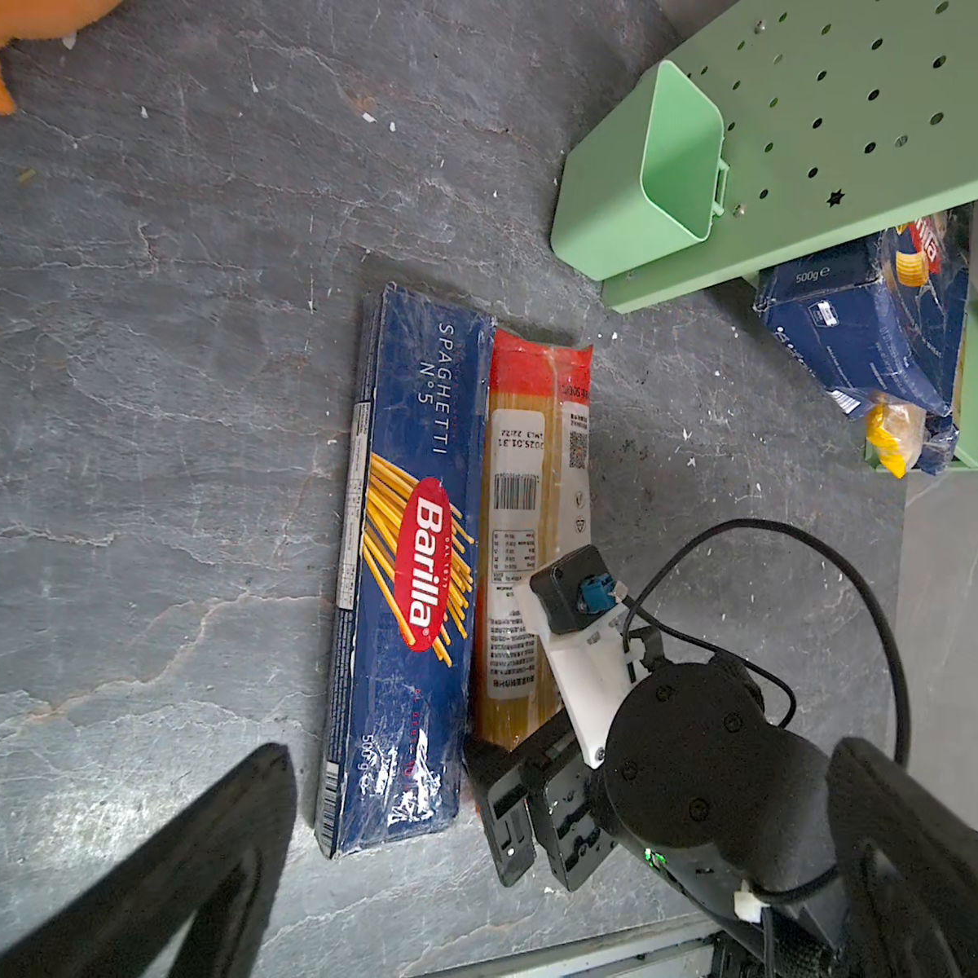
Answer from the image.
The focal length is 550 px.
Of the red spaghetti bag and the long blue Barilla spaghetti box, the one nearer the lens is the long blue Barilla spaghetti box.
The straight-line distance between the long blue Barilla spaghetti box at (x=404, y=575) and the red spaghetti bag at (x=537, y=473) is 10.2 centimetres.
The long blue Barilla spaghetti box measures 7.1 centimetres across.
